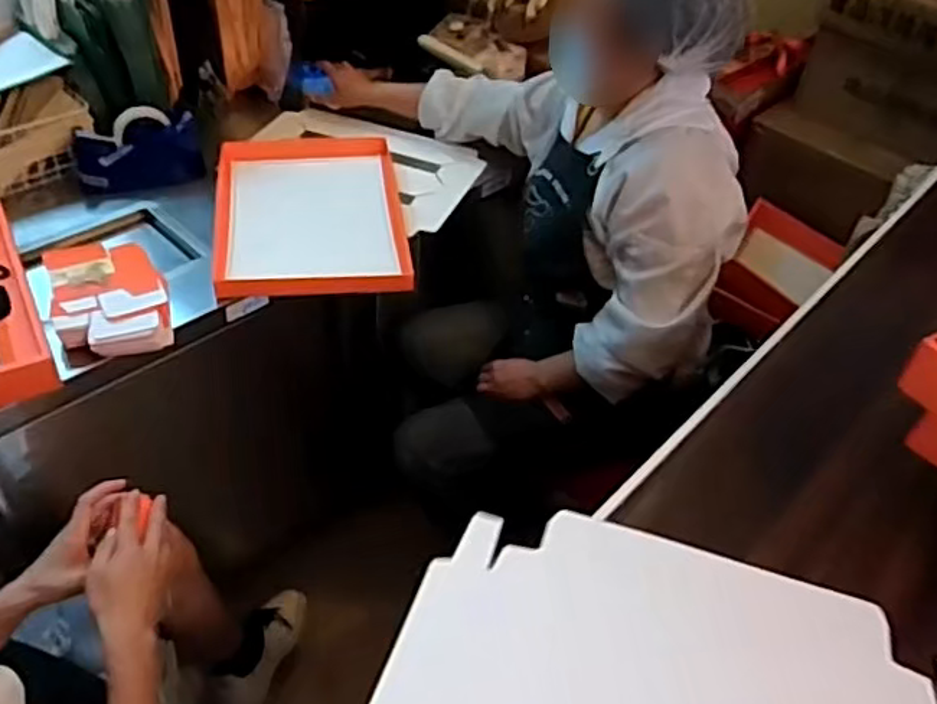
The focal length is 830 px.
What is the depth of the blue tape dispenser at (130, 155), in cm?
146.0
